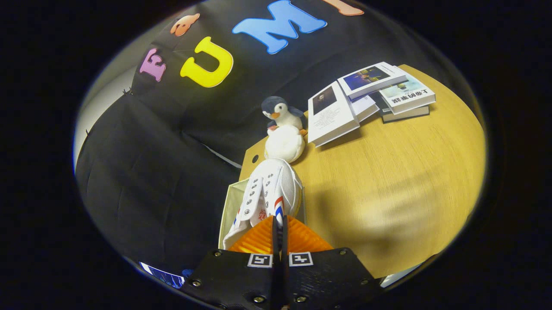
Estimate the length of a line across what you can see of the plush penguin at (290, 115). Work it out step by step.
Physical size ≈ 15.0 cm
Edges: (265, 115), (304, 116)
Size in pixels = √((304 − 265)² + (116 − 115)²) = 39 px
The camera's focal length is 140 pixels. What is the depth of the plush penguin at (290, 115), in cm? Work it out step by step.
Distance = focal length × physical size / size in pixels = 140 × 15.0 / 39 = 53.8 cm
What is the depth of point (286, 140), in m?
0.477
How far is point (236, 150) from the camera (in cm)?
108.5
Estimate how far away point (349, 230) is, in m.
0.275
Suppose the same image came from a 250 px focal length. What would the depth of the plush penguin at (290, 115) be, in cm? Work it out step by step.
Distance = focal length × physical size / size in pixels = 250 × 15.0 / 39 = 96.2 cm
